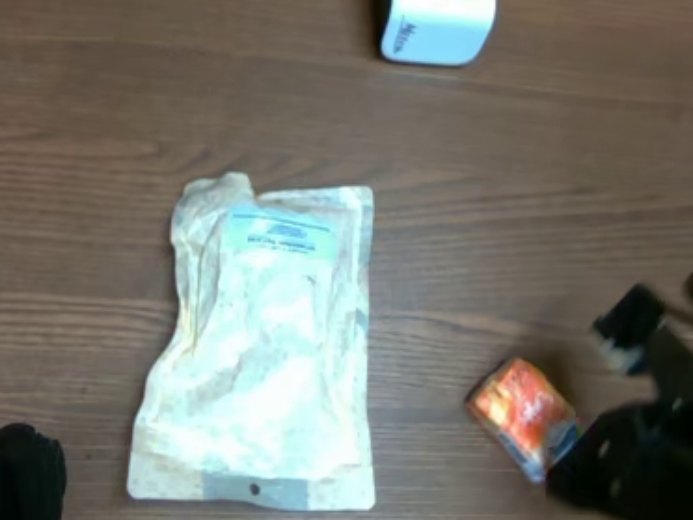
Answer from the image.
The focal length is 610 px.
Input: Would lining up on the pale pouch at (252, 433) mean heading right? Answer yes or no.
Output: No.
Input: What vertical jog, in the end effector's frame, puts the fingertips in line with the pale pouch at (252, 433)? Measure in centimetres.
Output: 20.3 cm down.
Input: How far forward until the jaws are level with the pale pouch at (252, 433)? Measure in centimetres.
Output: 22.2 cm.
